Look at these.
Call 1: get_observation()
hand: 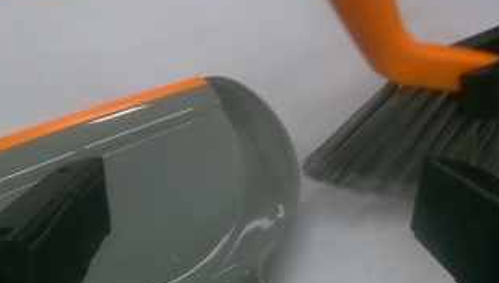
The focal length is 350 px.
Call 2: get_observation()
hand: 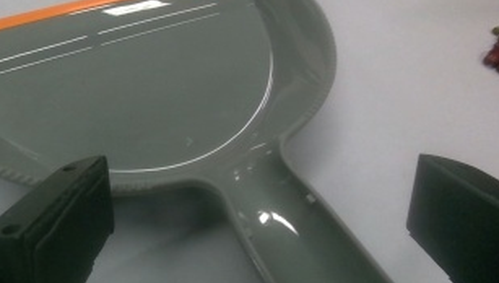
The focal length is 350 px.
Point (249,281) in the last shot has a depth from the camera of 4.9 in.
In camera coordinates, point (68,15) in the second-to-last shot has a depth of 11.7 in.
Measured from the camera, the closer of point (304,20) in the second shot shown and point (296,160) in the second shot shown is point (296,160) in the second shot shown.
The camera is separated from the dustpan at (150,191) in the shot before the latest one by 7.3 in.
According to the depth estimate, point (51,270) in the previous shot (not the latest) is 2.5 in from the camera.
